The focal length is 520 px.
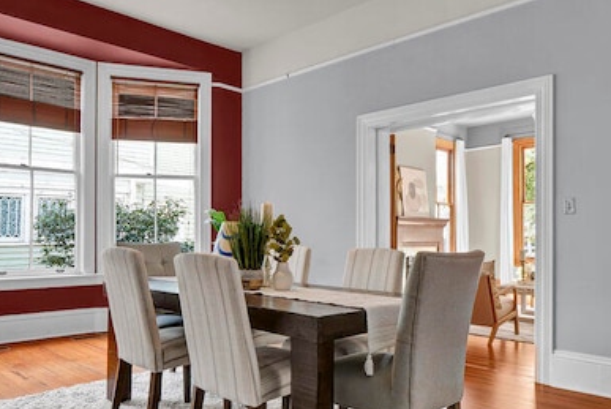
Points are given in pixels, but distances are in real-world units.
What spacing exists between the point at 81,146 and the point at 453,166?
558 centimetres

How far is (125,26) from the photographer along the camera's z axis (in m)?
5.30

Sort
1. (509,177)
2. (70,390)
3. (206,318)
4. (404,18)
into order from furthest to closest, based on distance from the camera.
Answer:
1. (509,177)
2. (404,18)
3. (70,390)
4. (206,318)

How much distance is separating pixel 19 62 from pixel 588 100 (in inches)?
195

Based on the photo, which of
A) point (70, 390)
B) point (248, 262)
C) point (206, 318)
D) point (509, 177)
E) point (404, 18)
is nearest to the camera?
point (206, 318)

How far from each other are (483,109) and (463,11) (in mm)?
800

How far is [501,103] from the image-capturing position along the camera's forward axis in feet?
13.4

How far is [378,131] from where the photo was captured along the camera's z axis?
5067 millimetres

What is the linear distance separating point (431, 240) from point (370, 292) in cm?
478

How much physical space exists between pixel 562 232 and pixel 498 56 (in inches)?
56.3

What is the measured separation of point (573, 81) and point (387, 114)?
1.57 meters

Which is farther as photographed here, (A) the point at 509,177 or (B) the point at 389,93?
(A) the point at 509,177

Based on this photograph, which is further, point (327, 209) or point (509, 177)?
point (509, 177)

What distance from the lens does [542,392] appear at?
3.49m

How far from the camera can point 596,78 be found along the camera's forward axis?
11.8 ft

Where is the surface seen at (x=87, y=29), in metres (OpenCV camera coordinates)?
(-2.07, -1.66, 4.99)

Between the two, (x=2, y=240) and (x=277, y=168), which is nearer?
(x=2, y=240)

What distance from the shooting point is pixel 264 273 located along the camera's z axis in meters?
2.99

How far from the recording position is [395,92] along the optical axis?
4784mm

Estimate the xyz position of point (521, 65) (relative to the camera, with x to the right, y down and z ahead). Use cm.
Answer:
(160, -102, 397)

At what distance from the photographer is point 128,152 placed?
571cm

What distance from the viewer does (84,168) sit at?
5375 mm

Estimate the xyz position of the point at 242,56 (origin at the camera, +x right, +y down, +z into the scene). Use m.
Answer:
(-0.77, -1.78, 6.39)
